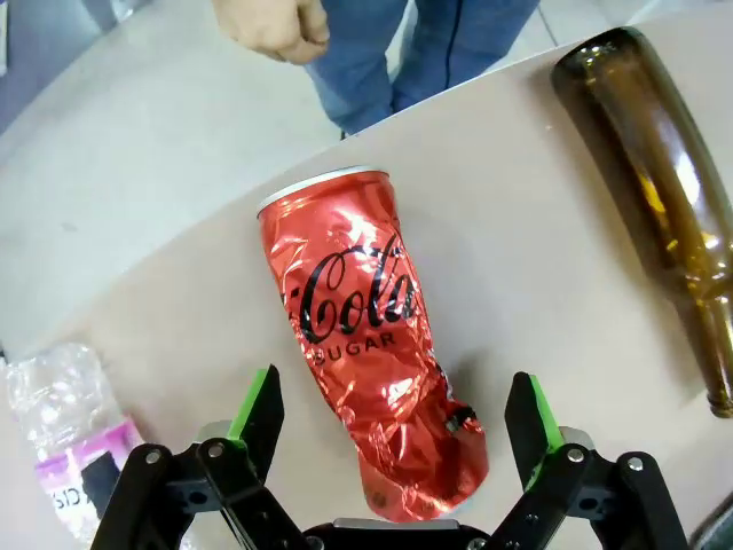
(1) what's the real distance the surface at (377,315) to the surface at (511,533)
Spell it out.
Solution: Seventy-six millimetres
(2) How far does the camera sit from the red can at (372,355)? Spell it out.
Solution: One hundred thirty millimetres
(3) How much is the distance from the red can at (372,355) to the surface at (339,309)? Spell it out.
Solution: Eighteen millimetres
